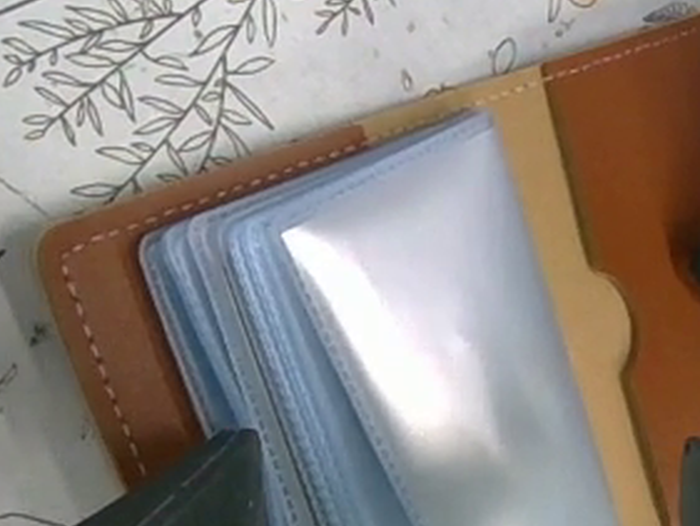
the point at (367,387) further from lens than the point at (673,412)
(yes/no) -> no
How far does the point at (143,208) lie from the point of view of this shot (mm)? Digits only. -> 160
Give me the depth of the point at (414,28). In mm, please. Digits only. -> 191
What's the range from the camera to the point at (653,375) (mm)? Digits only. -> 211
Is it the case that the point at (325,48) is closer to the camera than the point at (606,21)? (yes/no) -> yes
